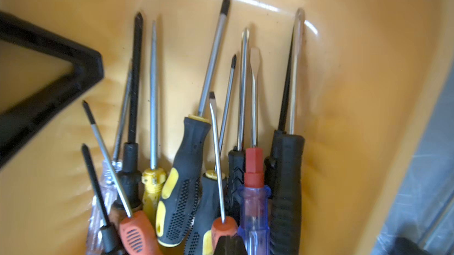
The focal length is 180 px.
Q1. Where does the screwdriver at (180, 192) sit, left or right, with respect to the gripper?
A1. The side of the gripper that the screwdriver at (180, 192) is on is the left.

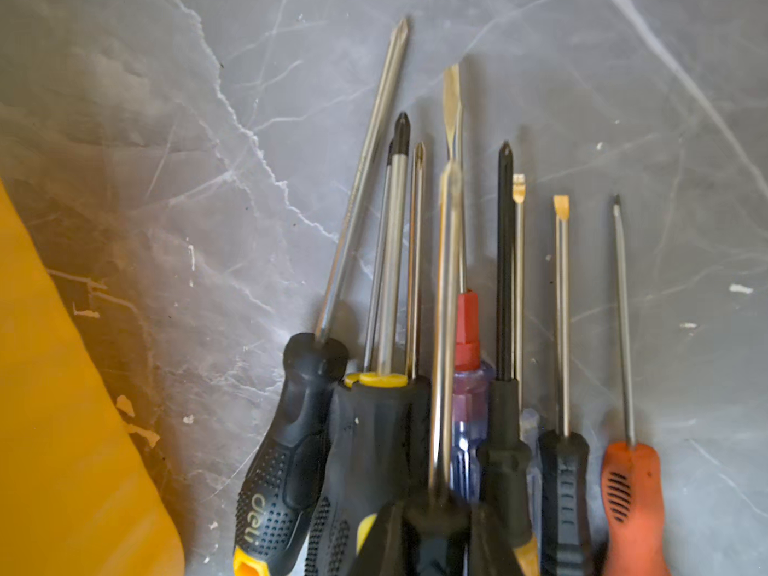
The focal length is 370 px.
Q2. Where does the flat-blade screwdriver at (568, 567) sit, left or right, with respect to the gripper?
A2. The side of the gripper that the flat-blade screwdriver at (568, 567) is on is the right.

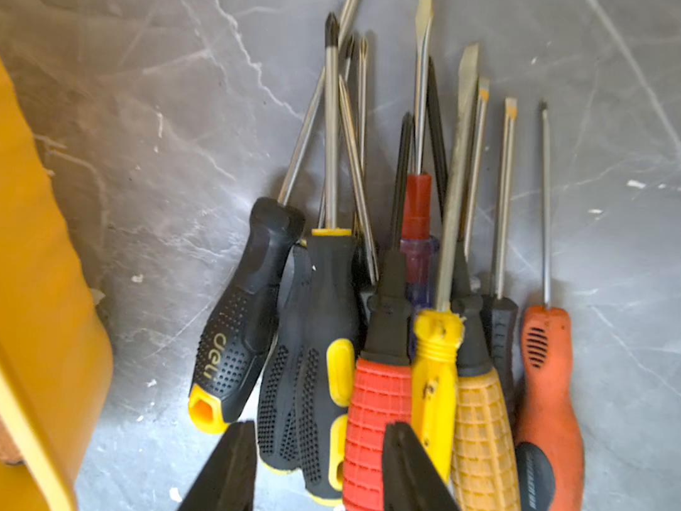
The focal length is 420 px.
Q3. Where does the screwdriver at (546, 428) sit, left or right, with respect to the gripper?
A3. The side of the gripper that the screwdriver at (546, 428) is on is the right.

